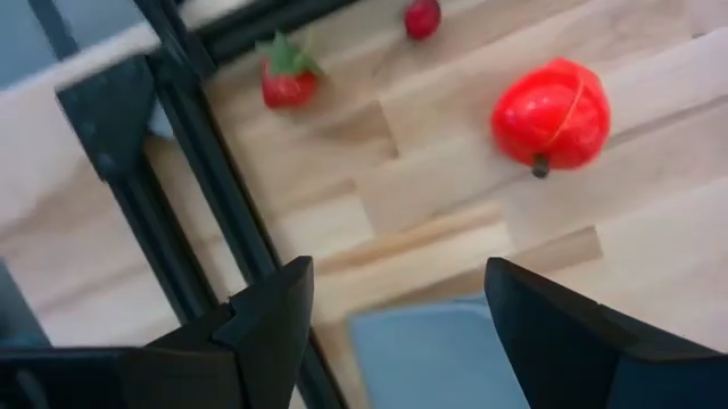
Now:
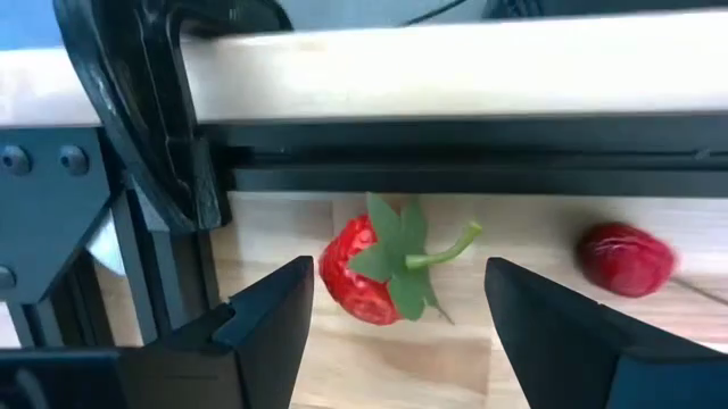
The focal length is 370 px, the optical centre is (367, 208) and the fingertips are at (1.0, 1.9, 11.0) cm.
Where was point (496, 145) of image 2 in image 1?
out of view
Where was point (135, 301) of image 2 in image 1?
[184, 150]
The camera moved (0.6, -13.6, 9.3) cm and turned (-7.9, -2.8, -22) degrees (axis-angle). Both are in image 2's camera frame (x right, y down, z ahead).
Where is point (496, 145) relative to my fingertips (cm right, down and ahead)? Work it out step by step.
In image 1: out of view, so can't triangulate
Depth by eye ~ 9.3 cm
Right of the camera = (x - centre x) * depth / focal length = (496 - 367) * 9.3 / 370 = 3.2 cm
Down from the camera = (y - centre y) * depth / focal length = (145 - 208) * 9.3 / 370 = -1.6 cm
From the fingertips = (right, down, depth) - fingertips = (3.2, -1.6, 9.3) - (1.0, 1.9, 11.0) = (2.2, -3.5, -1.7) cm
Between the fingers? no
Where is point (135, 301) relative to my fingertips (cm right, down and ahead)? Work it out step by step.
In image 1: (184, 150)
Lens distortion: small
Without the rotation = (184, 150) rotated by (7.9, 2.8, 22) degrees = (243, 36)
Disparity in y = 36 - 301 = -265 px
Pixels from centre = 36 - 208 = -172 px
Depth = (focal length * move down - pixels from centre * move ahead) / disparity = (370 * (-13.6) - (-172) * 9.3) / (-265) = (-5032 - (-1599.6)) / (-265) = -3432.4 / (-265) = 13.0 cm
Right of the camera = (x - centre x) * depth / focal length = (135 - 367) * 13.0 / 370 = -8.2 cm
Down from the camera = (y - centre y) * depth / focal length = (301 - 208) * 13.0 / 370 = 3.3 cm
From the fingertips = (right, down, depth) - fingertips = (-8.2, 3.3, 13.0) - (1.0, 1.9, 11.0) = (-9.2, 1.4, 2.0) cm
Between the fingers? no
